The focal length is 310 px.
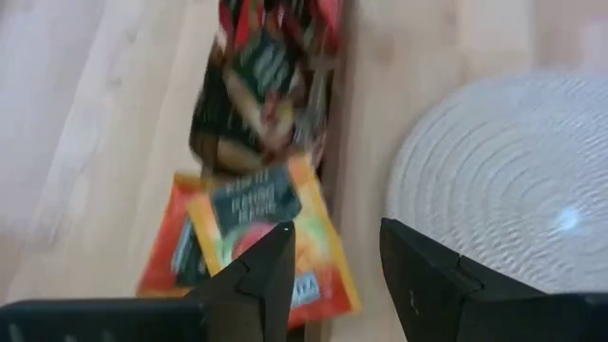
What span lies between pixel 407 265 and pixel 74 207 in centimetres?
26.7

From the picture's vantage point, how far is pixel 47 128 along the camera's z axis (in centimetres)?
27.4

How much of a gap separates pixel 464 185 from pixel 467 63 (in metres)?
0.09

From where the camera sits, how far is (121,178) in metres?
0.24

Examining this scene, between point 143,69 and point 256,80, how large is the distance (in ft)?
0.56

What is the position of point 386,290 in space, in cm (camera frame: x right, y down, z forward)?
(4.8, 6.9, 18.3)

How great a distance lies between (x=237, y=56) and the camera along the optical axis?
0.16 meters

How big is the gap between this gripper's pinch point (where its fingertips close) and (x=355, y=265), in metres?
0.09

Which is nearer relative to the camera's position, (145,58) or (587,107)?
(587,107)

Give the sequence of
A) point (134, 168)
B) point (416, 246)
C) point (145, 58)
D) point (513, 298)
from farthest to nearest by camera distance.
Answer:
point (145, 58)
point (134, 168)
point (416, 246)
point (513, 298)

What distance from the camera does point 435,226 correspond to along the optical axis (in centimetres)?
18.4

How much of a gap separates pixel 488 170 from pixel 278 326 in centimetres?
16.9

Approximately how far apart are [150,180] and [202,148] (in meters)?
0.10

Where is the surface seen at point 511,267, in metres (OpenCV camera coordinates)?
(0.115, 0.052, 0.171)

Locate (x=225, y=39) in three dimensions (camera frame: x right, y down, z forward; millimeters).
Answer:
(-42, -71, 161)

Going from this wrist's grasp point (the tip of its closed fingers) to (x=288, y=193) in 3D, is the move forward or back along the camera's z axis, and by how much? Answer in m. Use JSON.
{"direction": "forward", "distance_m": 0.044}

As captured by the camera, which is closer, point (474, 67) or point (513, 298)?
point (513, 298)

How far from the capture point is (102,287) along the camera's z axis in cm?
21.8

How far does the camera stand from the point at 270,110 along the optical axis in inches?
6.38

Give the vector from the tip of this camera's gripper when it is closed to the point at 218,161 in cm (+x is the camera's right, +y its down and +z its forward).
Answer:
(-5.6, -2.6, 5.4)

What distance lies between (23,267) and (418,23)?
1.177 ft

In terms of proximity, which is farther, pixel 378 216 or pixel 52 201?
pixel 52 201

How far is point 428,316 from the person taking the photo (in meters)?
0.07

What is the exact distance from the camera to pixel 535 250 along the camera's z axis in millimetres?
171

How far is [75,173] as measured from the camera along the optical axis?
254 mm

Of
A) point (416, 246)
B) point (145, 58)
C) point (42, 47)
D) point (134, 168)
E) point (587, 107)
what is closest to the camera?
point (416, 246)

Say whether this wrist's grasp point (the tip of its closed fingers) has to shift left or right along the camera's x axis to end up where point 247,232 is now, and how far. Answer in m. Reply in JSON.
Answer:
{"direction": "left", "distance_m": 0.039}
